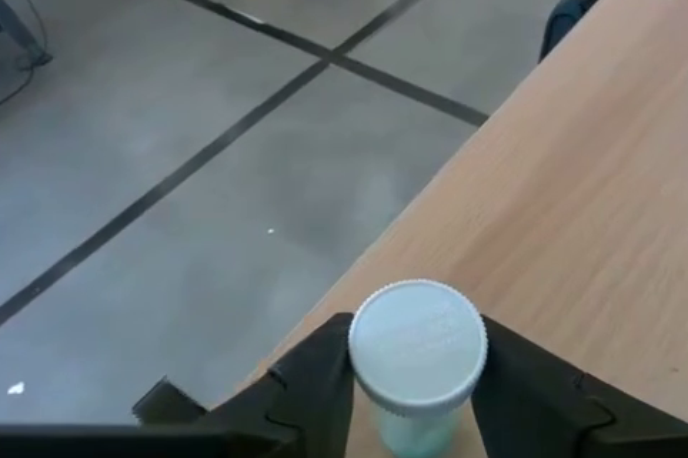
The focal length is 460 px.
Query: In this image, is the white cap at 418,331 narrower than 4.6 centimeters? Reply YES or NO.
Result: YES
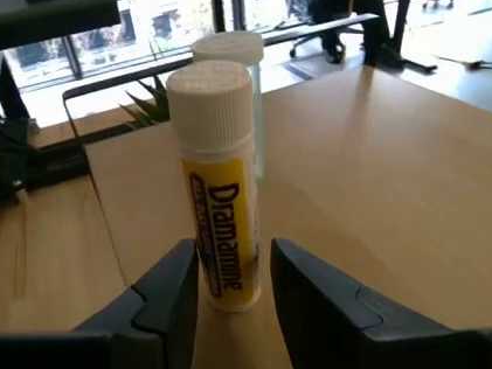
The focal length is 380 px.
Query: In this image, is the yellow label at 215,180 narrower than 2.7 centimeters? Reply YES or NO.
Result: YES
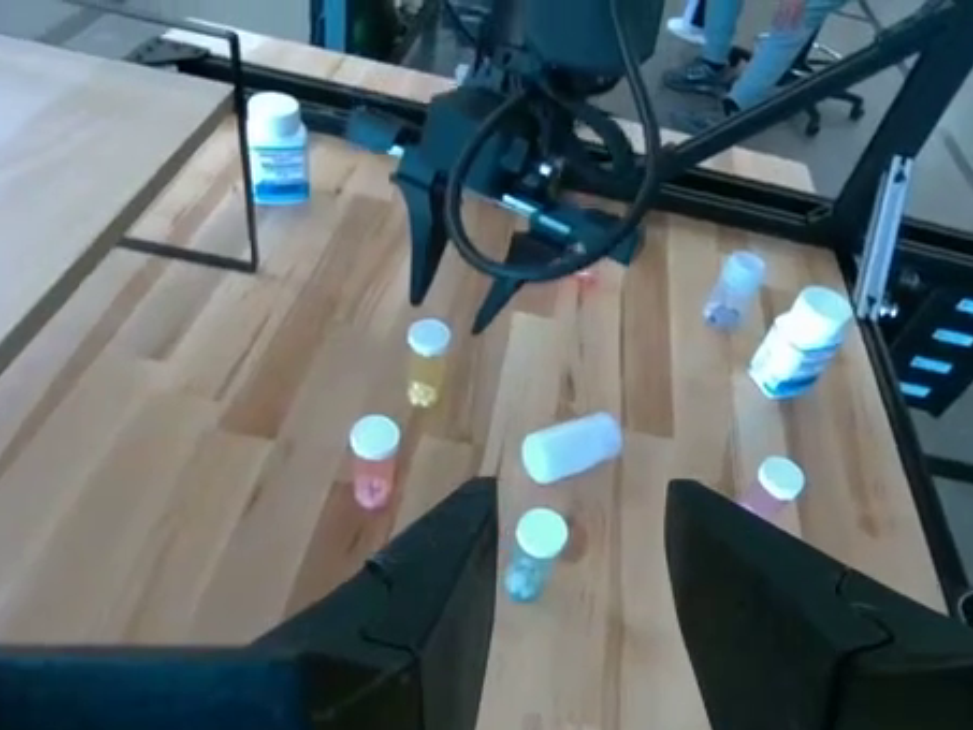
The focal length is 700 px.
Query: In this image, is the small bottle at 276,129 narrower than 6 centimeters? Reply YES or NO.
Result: YES
